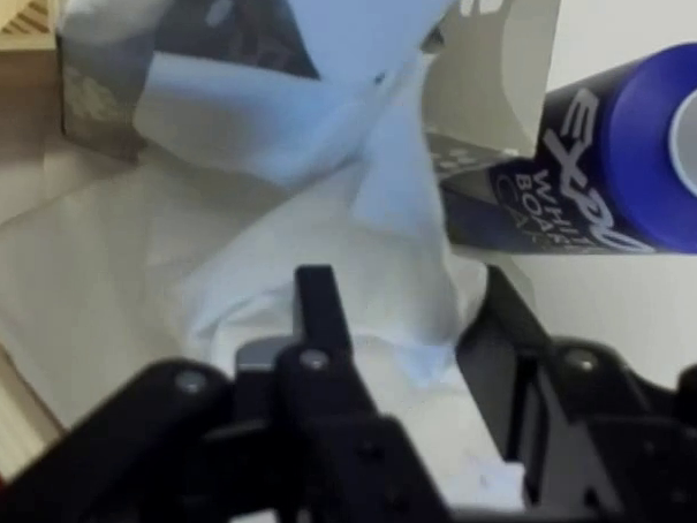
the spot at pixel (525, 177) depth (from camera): 24 centimeters
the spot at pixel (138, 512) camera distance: 10 centimeters
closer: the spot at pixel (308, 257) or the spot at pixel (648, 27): The spot at pixel (308, 257)
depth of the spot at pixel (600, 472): 10 centimeters
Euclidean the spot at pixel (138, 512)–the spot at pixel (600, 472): 5 centimeters
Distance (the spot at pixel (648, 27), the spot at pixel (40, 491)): 35 centimeters
